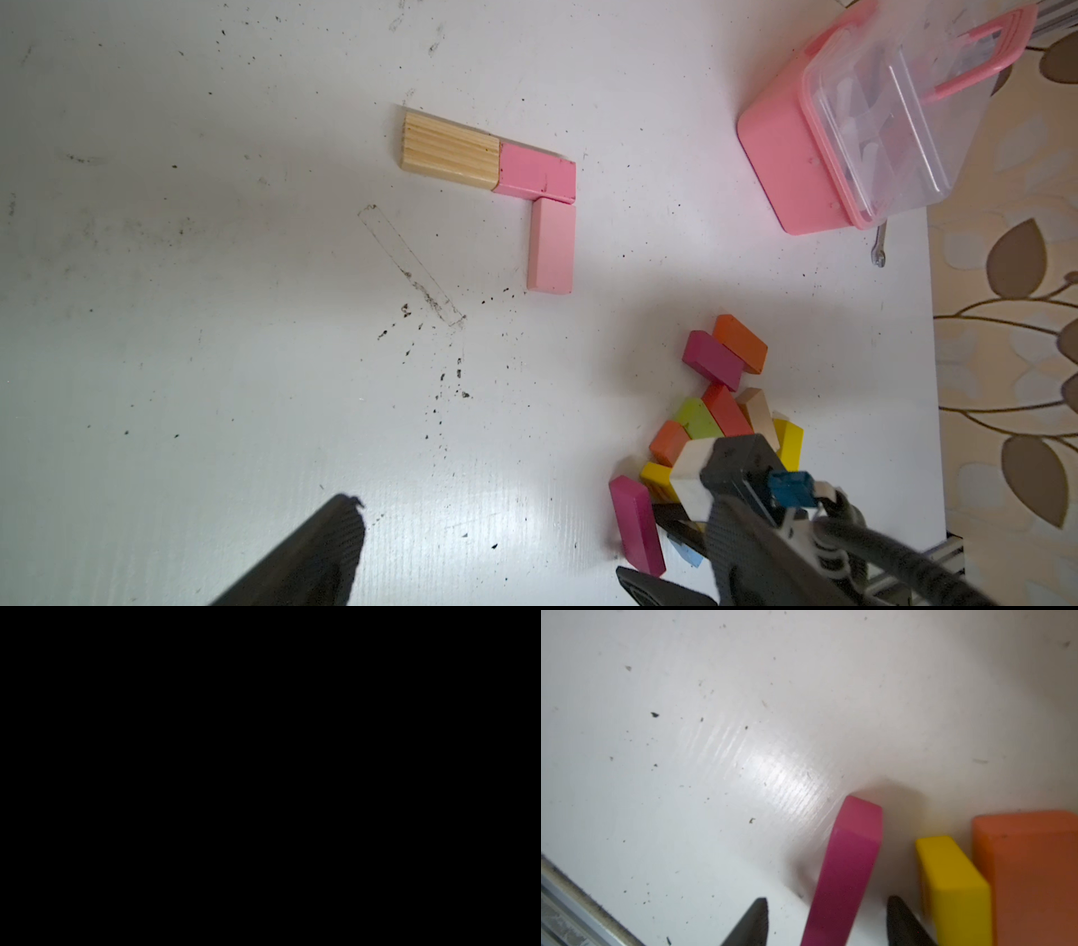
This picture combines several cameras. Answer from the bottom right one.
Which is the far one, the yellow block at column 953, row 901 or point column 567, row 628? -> point column 567, row 628
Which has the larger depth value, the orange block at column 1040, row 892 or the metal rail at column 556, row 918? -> the metal rail
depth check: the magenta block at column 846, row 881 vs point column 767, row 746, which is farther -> point column 767, row 746
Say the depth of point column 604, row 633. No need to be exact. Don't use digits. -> four inches
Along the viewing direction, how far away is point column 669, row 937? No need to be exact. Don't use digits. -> five inches
